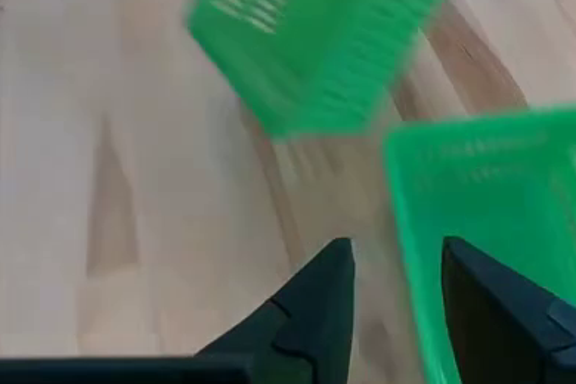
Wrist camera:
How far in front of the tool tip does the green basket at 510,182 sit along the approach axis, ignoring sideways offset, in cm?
It's 18.1 centimetres.
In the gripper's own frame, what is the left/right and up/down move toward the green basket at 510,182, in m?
Go 0.086 metres right and 0.052 metres down.
